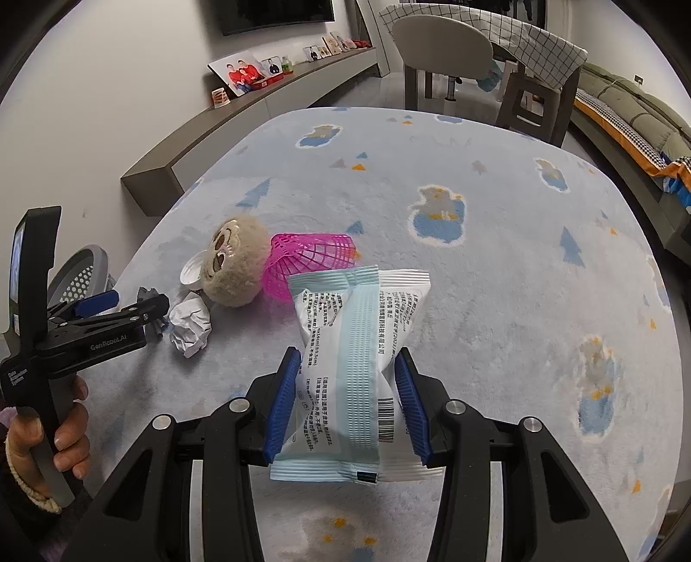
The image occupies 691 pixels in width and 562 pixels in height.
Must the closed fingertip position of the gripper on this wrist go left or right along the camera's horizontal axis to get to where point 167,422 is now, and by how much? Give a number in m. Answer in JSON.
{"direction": "left", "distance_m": 0.057}

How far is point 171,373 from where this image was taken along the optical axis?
0.17m

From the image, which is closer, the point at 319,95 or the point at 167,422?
the point at 167,422

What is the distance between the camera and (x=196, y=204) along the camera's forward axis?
0.29 meters

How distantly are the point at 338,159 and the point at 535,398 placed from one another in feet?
1.06

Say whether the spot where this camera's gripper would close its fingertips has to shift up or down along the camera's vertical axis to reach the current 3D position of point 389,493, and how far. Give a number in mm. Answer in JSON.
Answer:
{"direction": "down", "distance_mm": 78}

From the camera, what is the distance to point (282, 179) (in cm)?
29.1

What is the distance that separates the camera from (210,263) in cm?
17.4

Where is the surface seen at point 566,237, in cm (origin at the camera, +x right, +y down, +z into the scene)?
(23.4, -6.2, 20.6)

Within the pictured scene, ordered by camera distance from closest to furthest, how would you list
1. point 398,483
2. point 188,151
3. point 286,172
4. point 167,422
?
point 167,422 < point 398,483 < point 286,172 < point 188,151

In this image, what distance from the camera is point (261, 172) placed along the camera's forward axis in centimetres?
30.8

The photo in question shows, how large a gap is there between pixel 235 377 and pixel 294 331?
5.4 cm

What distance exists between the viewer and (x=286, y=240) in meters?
0.18

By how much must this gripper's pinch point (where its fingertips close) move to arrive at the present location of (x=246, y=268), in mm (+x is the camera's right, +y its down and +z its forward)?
(-66, -54, 35)

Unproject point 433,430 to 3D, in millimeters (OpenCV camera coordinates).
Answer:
(25, 40, 68)

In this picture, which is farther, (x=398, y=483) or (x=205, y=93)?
(x=205, y=93)

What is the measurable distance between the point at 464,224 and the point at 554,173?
0.765 ft

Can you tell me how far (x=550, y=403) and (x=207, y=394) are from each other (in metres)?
0.24

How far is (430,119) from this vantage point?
36.6 centimetres

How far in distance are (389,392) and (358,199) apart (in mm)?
207

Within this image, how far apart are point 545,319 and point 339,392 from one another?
0.571 feet

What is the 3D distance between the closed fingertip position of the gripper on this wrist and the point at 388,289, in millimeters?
44

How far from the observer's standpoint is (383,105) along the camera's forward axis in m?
1.59

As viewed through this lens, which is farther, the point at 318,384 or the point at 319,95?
the point at 319,95

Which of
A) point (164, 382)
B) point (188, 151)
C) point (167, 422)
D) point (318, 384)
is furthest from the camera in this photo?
point (188, 151)

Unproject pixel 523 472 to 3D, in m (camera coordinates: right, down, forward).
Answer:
(0.048, 0.048, 0.048)

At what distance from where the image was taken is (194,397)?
162 millimetres
